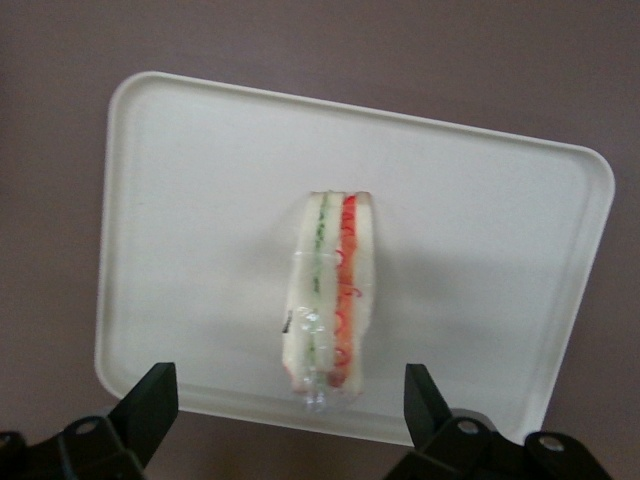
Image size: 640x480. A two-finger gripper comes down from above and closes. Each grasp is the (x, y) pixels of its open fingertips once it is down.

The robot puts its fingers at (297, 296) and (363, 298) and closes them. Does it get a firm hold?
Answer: No

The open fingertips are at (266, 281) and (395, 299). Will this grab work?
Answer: Yes

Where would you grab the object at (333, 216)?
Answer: [[273, 290], [387, 304]]

